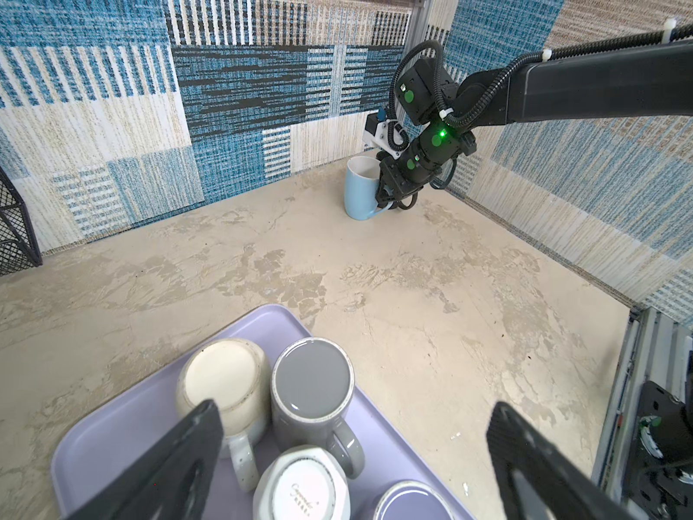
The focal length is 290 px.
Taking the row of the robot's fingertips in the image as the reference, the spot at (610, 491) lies below it.
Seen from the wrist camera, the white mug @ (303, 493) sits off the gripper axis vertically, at 154 mm down.
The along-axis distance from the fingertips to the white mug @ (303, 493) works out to 54 mm.
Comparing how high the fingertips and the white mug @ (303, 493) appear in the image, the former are higher.
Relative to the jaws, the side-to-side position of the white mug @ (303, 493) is 38 mm to the left.
